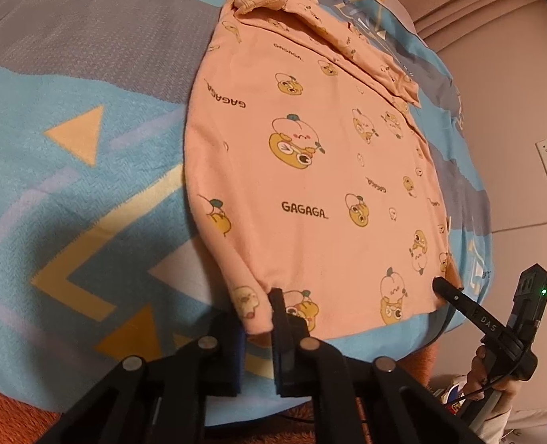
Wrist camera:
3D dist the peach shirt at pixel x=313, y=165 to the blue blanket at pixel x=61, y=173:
5.8 inches
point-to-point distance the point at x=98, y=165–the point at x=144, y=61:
3.2 inches
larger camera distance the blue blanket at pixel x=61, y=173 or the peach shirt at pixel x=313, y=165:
the peach shirt
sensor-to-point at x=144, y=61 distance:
4.5 inches
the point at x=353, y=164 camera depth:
7.5 inches
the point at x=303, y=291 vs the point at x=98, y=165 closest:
the point at x=98, y=165
